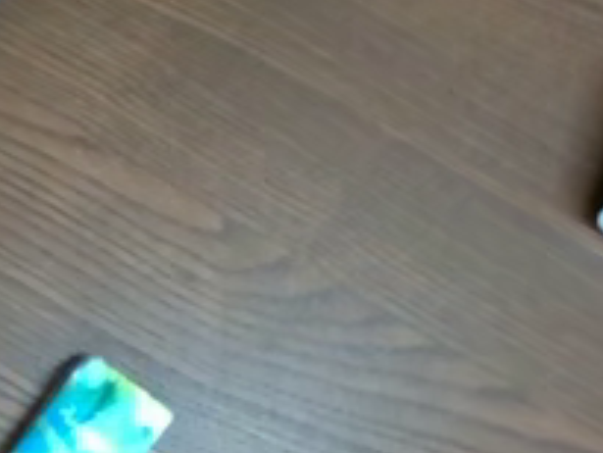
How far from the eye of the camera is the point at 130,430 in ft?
1.395

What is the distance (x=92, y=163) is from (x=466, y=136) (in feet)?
0.683

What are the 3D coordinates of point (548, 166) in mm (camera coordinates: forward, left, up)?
(576, -131, 31)

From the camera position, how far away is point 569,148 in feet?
1.913

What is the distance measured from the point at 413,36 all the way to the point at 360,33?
0.101 ft

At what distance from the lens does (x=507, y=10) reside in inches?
23.22

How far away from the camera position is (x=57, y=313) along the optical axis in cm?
45.7

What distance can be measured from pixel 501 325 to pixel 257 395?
0.142m

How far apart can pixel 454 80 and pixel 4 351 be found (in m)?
0.289

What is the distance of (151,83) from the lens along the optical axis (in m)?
0.503

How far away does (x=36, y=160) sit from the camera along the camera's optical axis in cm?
47.1

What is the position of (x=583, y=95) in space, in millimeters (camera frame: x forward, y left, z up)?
(595, -153, 71)

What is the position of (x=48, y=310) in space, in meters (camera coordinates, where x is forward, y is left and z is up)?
(0.455, 0.123, -0.040)

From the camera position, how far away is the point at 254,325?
493mm

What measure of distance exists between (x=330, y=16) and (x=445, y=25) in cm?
6.7

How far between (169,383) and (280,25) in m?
0.204

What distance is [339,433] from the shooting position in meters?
0.496

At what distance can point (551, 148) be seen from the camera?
0.579 meters
